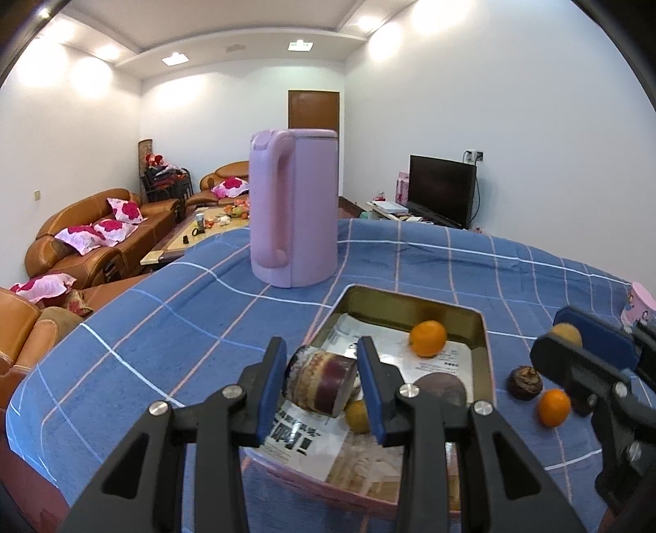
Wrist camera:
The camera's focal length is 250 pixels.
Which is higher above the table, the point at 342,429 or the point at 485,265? the point at 485,265
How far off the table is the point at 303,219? 94 millimetres
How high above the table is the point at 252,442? 101 millimetres
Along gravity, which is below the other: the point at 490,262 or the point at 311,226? the point at 490,262
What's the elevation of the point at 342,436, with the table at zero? 0 millimetres
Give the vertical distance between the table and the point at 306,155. 175 millimetres
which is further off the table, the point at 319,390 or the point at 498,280 the point at 319,390
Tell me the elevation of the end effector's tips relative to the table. 81 millimetres
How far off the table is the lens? 174 millimetres
